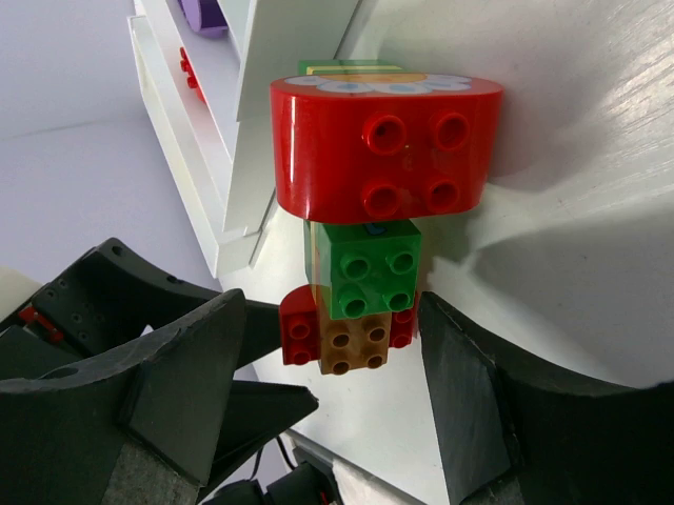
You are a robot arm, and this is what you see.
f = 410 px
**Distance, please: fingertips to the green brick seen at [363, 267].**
about 2.6 cm

